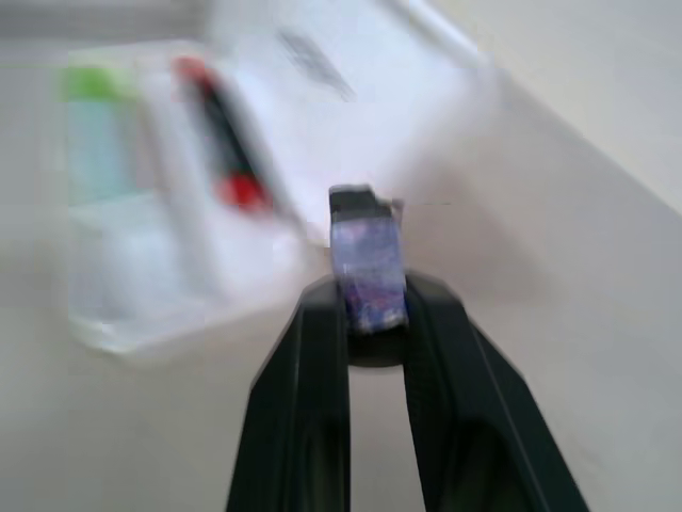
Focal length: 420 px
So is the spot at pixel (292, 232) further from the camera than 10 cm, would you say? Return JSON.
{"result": true}
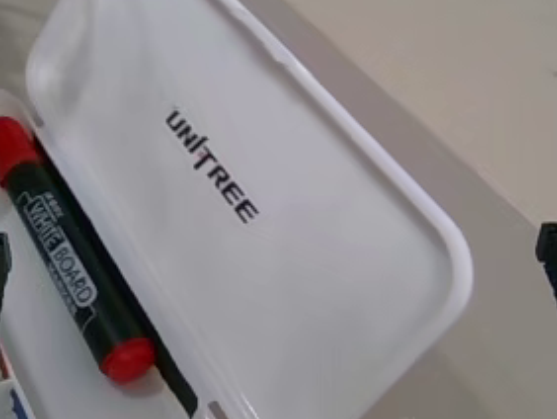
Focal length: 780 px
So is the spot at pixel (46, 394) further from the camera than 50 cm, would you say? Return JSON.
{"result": false}
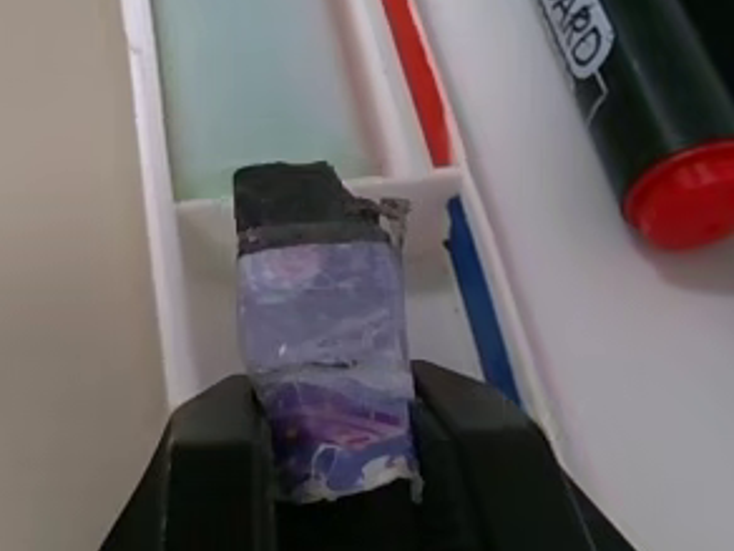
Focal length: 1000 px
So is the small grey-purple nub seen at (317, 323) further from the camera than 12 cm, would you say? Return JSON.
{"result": false}
